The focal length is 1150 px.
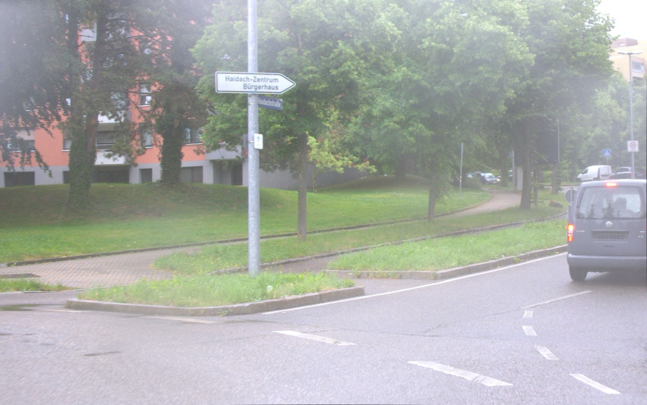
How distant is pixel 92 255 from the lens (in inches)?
1208

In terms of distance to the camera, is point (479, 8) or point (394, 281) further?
point (479, 8)

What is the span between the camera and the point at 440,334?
44.7ft

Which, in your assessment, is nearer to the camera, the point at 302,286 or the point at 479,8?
the point at 302,286

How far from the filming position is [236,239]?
118ft

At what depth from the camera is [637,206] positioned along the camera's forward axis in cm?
1963

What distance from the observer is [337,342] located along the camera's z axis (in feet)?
41.1

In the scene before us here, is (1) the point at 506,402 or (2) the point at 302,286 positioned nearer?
(1) the point at 506,402

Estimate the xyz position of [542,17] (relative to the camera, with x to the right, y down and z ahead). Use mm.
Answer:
(8910, -7255, 46568)

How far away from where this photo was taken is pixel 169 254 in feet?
96.4

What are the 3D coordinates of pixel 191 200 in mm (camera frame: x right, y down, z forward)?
(-5339, 96, 47345)

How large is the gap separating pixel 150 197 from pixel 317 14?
62.8 feet

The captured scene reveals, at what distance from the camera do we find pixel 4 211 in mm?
44275

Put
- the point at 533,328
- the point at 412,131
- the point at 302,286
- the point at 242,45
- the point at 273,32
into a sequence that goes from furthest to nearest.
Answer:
the point at 412,131, the point at 242,45, the point at 273,32, the point at 302,286, the point at 533,328

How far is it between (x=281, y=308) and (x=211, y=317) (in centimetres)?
113

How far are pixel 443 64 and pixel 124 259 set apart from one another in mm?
13738

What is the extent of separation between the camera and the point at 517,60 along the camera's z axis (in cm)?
3694

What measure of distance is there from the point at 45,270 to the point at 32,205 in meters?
17.7

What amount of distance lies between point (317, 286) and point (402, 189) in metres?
53.3

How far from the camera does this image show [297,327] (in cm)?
1421

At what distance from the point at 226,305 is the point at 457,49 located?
23266mm

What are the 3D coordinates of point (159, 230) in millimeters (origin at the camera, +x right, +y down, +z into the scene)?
(-5331, 1028, 38043)

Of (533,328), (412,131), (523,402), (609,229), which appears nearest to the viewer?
(523,402)
